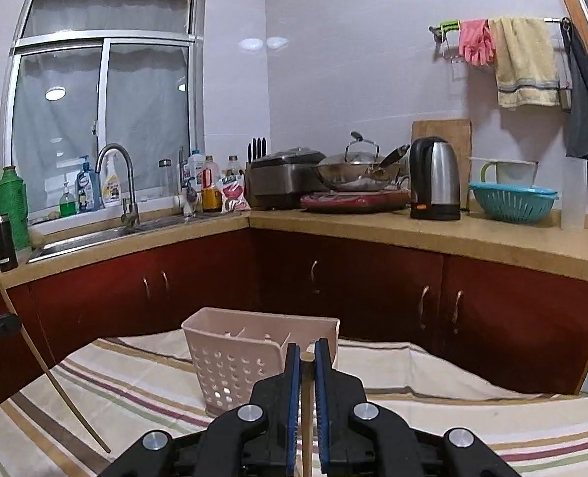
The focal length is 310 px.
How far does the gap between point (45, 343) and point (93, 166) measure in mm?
961

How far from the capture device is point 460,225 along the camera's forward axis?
2.276 ft

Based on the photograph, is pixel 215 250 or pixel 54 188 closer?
pixel 215 250

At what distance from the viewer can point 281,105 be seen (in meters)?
1.751

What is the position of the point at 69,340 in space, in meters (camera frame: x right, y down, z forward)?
(-0.683, 0.281, 0.704)

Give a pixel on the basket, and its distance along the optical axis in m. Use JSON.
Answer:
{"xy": [230, 368], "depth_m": 0.331}

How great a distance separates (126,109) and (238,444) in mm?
1838

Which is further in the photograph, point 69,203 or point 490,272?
point 69,203

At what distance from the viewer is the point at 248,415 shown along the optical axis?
6.6cm

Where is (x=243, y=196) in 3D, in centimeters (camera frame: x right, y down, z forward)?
(-22.7, -19.3, 137.7)

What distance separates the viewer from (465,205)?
1018 millimetres

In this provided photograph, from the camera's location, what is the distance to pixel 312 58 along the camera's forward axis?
1506 millimetres

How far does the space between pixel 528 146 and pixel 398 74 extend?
2.072ft

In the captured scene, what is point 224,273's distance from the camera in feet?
3.529

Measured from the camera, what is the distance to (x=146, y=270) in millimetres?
876

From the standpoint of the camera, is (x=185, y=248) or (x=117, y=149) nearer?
(x=185, y=248)

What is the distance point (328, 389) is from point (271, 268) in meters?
1.019

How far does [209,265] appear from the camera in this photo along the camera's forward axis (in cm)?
103.5
